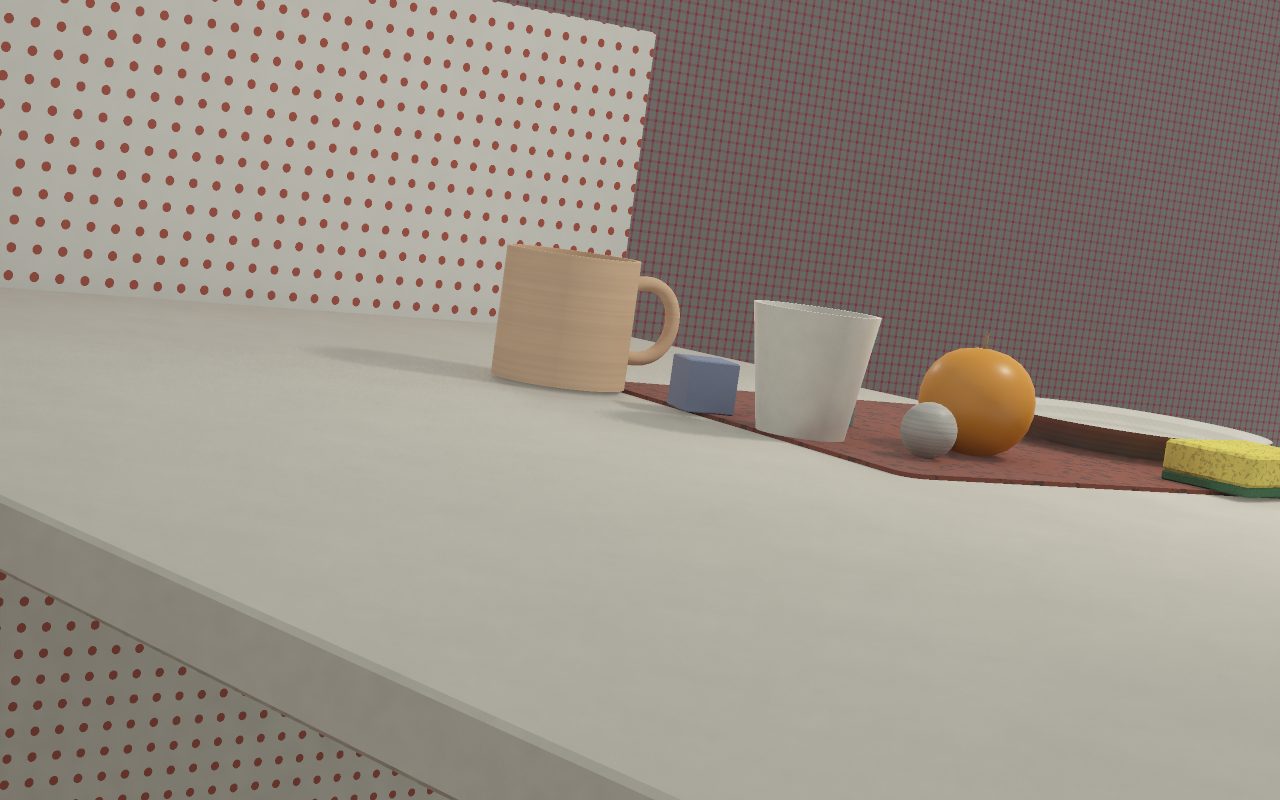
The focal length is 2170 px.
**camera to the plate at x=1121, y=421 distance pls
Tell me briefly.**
The plate at x=1121, y=421 sits about 162 cm away.

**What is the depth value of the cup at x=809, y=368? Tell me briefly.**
About 131 cm.

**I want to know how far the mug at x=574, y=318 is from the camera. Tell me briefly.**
The mug at x=574, y=318 sits about 142 cm away.

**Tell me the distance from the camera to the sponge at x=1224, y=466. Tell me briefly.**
Estimated at 134 cm.

